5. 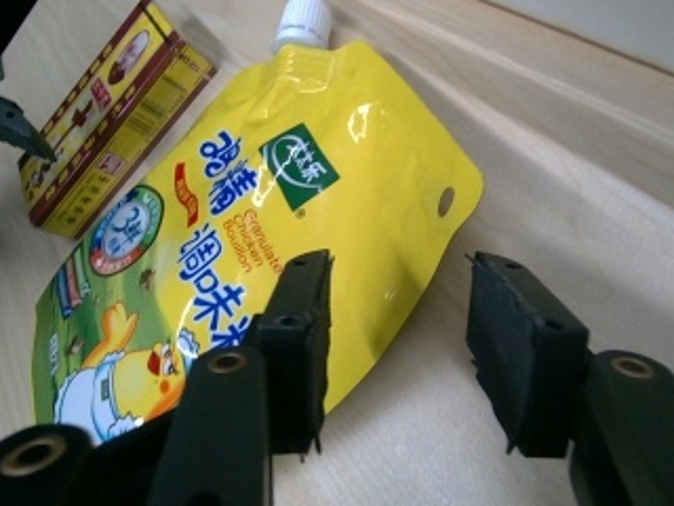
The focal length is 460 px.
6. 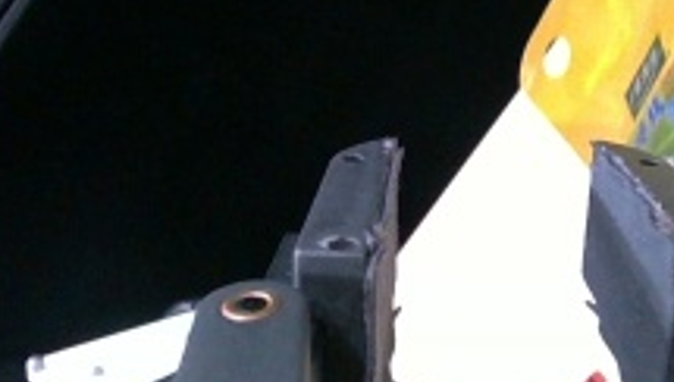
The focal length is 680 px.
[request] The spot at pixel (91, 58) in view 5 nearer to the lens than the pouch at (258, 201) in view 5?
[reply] no
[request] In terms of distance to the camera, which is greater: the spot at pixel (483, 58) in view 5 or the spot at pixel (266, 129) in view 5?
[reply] the spot at pixel (266, 129) in view 5
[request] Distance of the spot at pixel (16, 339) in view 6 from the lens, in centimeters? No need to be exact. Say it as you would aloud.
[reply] one hundred fourteen centimetres
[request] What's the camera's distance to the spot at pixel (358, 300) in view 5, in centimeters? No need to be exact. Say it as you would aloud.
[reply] twelve centimetres
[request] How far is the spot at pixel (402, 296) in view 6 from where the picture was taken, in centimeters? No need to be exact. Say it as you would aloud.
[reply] fifty-one centimetres
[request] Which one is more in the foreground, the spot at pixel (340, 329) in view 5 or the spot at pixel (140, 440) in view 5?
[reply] the spot at pixel (140, 440) in view 5
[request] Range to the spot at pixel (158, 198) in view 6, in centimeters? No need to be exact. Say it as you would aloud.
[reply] one hundred eight centimetres
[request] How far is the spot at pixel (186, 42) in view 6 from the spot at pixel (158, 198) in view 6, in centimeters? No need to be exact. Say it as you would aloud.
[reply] twenty-five centimetres
